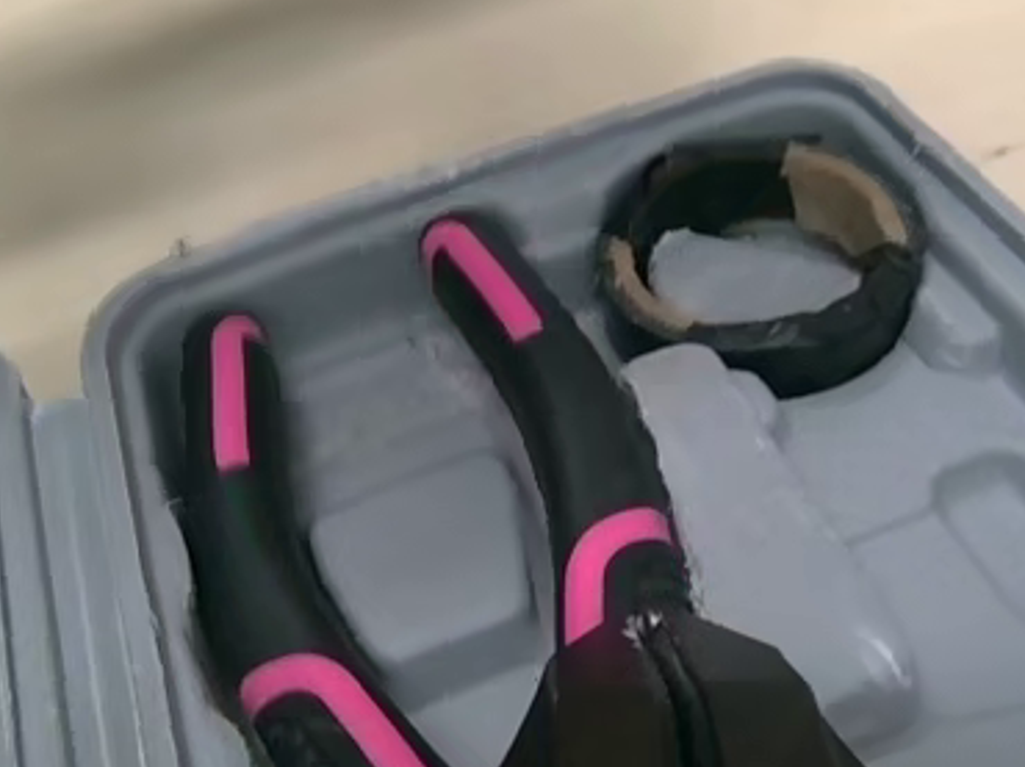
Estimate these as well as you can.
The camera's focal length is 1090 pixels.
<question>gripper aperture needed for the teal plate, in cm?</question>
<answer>I can't answer that: there isn't a teal plate in the photo.</answer>
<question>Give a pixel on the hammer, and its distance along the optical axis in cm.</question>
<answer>I don't see a hammer.</answer>
